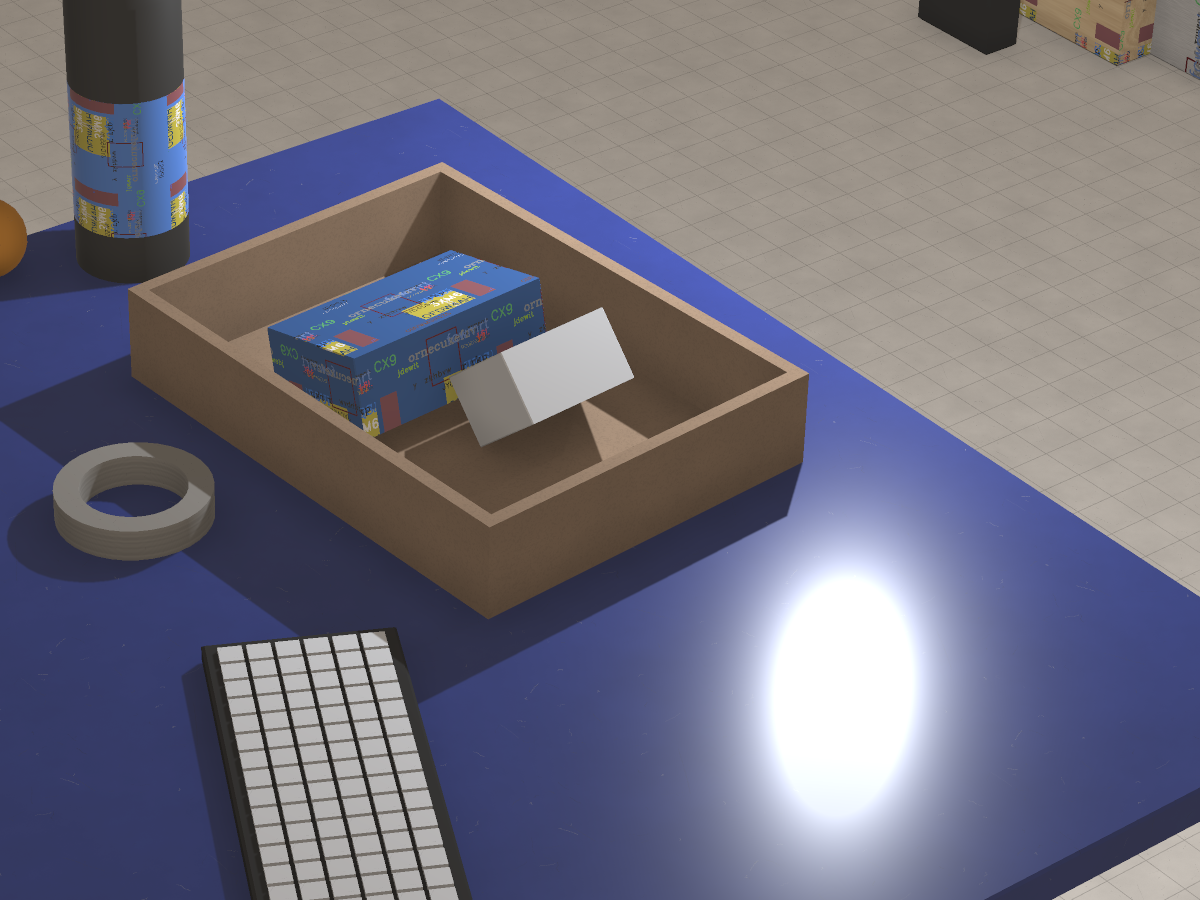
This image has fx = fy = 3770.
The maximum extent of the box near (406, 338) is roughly 0.19 m.
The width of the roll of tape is 0.11 m.
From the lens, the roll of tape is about 2.57 m away.
